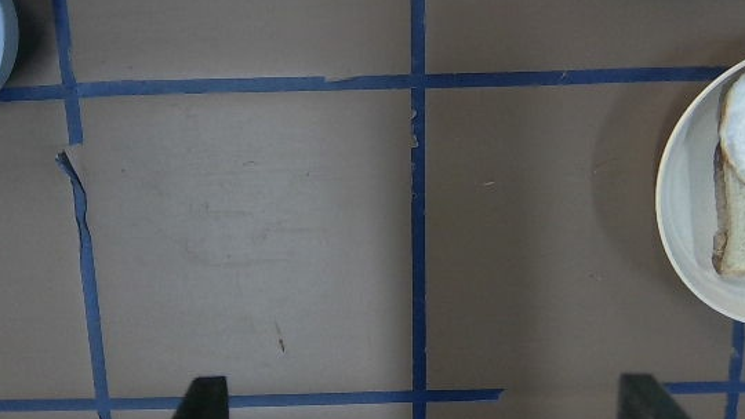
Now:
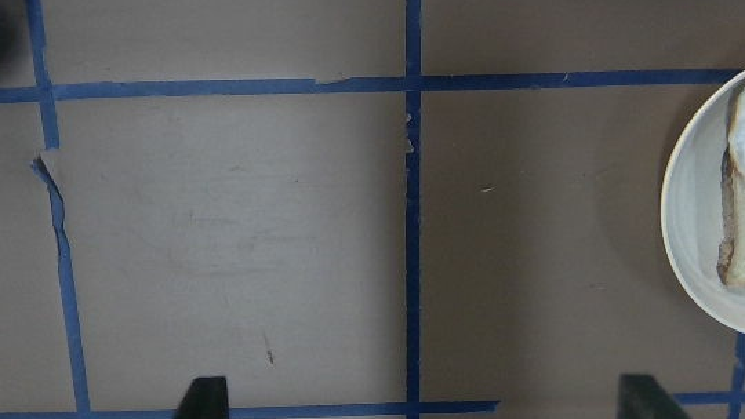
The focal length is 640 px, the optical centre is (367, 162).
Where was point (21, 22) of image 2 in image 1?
[48, 24]
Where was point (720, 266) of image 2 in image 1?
[715, 257]
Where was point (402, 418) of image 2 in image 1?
[409, 405]
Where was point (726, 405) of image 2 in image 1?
[724, 395]
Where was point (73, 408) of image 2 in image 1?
[92, 395]
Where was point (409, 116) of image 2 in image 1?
[414, 112]
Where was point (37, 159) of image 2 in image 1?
[62, 153]
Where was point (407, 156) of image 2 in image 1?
[413, 151]
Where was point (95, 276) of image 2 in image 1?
[115, 266]
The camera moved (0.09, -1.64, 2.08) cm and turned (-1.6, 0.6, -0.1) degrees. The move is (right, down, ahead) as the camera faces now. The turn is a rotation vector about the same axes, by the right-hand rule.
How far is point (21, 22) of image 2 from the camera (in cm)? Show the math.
Match in image 1: (48, 24)
Lens distortion: small
Without the rotation = (48, 24) rotated by (1.6, -0.6, 0.1) degrees = (38, 4)
Disparity in y = 4 - 22 = -18 px
Pixels from centre = 4 - 162 = -158 px
Depth = (focal length * move down - pixels from centre * move ahead) / disparity = (640 * (-1.64) - (-158) * 2.08) / (-18) = (-1049.6 - (-328.64)) / (-18) = -720.96 / (-18) = 40.1 cm
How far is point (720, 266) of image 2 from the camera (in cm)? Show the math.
Match in image 1: (715, 257)
Lens distortion: small
Without the rotation = (715, 257) rotated by (1.6, -0.6, 0.1) degrees = (705, 239)
Disparity in y = 239 - 266 = -27 px
Pixels from centre = 239 - 162 = 77 px
Depth = (focal length * move down - pixels from centre * move ahead) / disparity = (640 * (-1.64) - 77 * 2.08) / (-27) = (-1049.6 - 160.16) / (-27) = -1209.76 / (-27) = 44.8 cm
